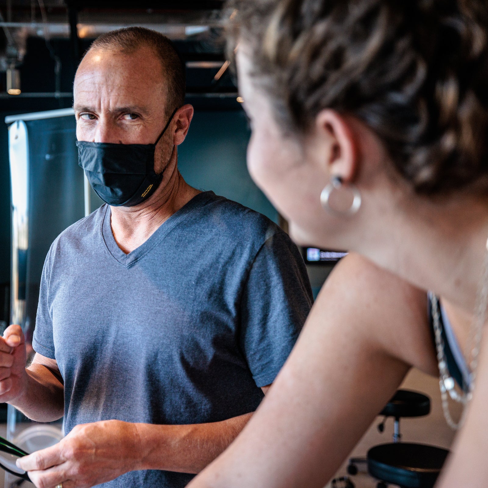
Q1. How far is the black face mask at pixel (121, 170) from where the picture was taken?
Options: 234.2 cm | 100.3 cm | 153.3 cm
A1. 153.3 cm

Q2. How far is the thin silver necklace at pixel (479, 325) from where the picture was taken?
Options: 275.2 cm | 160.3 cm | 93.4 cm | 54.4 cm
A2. 93.4 cm

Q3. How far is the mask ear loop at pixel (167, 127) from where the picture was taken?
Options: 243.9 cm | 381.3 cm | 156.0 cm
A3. 156.0 cm

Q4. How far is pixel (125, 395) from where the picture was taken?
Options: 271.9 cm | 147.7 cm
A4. 147.7 cm

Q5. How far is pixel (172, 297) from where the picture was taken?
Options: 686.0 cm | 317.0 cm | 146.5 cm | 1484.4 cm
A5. 146.5 cm

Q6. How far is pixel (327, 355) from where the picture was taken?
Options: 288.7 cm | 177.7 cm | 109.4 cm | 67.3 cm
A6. 109.4 cm

